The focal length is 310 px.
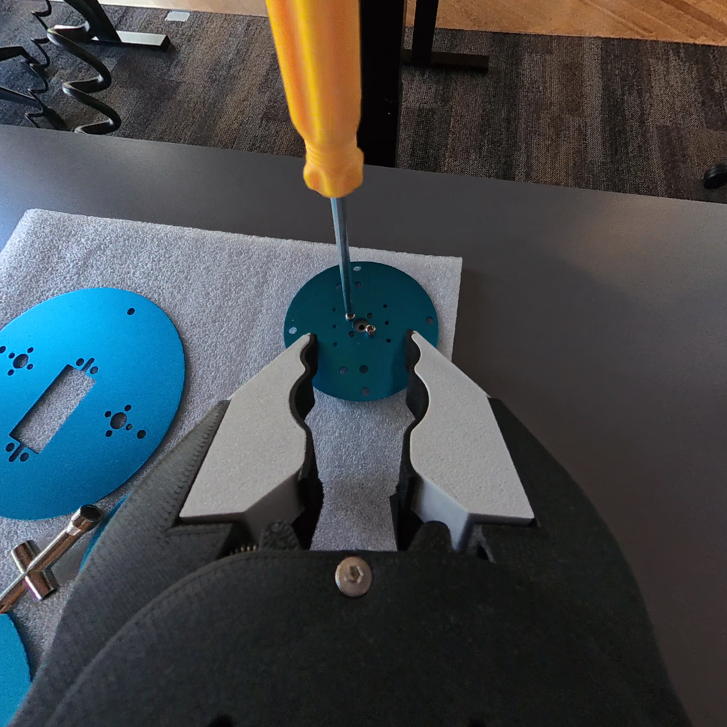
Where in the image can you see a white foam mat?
[197, 267]

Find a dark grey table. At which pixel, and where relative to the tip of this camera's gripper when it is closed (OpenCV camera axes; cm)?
(551, 275), offset (10.6, -3.5, 1.8)

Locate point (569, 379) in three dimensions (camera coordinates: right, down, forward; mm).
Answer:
(103, 8, 152)

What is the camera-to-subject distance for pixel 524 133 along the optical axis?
1.17 meters

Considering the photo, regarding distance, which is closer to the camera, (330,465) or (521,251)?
(330,465)

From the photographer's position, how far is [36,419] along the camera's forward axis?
0.15 m

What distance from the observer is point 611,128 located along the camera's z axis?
1.16 m

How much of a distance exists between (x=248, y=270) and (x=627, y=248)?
0.22m

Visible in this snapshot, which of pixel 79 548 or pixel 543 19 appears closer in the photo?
pixel 79 548

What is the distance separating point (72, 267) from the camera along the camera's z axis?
0.600ft

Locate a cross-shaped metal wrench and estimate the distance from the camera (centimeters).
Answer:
(35,566), 12.7 centimeters

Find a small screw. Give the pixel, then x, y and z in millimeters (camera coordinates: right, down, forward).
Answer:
[348,316], at (-7, -24, 156)

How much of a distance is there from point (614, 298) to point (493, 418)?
13.6 centimetres

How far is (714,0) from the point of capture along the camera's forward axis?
1.36 m

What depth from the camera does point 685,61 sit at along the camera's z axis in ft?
4.11

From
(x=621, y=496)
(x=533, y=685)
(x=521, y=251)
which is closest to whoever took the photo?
(x=533, y=685)

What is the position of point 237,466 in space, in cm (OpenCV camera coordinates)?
(-3.0, 2.5, 7.3)

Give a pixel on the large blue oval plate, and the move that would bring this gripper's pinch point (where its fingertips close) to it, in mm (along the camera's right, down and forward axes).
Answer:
[78, 393], offset (-146, 30, 5)

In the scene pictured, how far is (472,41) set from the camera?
133.9cm

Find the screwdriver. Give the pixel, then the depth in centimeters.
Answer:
(322, 98), 6.2 centimeters

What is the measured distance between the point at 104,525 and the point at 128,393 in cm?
6.0

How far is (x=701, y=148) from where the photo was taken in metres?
1.11

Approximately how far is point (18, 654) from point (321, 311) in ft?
0.62
